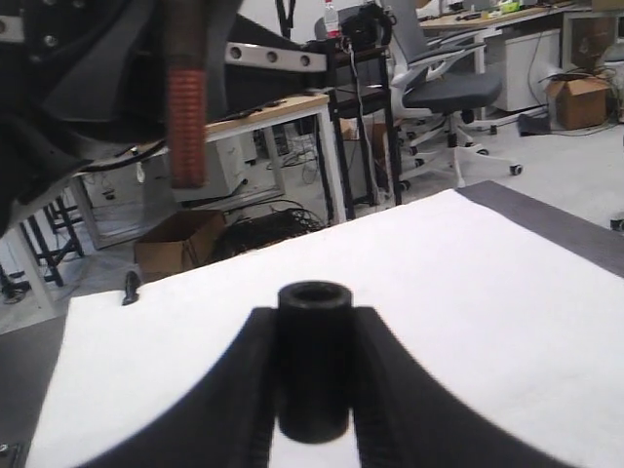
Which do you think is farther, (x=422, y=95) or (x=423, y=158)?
(x=423, y=158)

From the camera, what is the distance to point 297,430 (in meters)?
0.11

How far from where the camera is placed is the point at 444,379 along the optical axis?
41.5 centimetres

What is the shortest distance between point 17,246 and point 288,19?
1.29 m

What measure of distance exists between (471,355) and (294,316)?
0.38 meters

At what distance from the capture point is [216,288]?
63.4 cm

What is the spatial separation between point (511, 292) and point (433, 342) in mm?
112

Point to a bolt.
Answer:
(131, 286)

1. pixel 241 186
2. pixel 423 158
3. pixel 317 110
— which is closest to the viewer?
pixel 317 110

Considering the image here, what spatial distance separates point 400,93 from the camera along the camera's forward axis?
2.39 metres

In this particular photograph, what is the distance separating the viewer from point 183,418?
0.07m

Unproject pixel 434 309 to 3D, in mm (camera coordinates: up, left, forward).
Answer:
(-103, -128, 506)

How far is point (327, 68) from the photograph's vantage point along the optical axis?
21.9 cm

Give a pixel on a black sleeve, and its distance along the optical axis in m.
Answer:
(314,361), 0.106 m

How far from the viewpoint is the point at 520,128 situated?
309.0 centimetres

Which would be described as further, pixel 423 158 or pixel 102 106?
pixel 423 158

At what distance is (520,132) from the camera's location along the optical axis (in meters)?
3.06

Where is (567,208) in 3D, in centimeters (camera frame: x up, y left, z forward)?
(1.5, -107.8, 203.4)

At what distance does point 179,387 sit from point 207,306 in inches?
5.40
